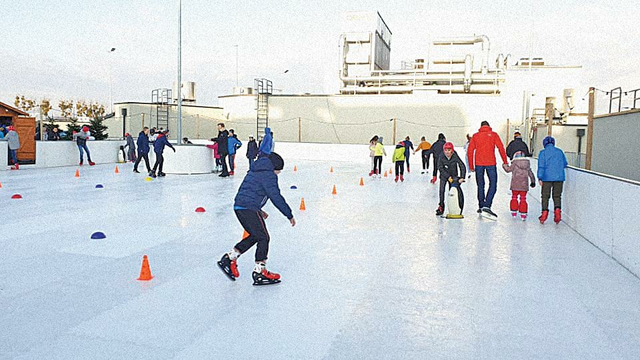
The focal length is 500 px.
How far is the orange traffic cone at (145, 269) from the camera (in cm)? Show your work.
Edge pixels: (146, 254), (140, 280)
Real span ~ 28.1 cm
Apparent span = sqrt((146 - 140)**2 + (280 - 254)**2) = 27 px
Depth = focal length * real span / apparent span = 500 * 28.1 / 27 = 520.4 cm
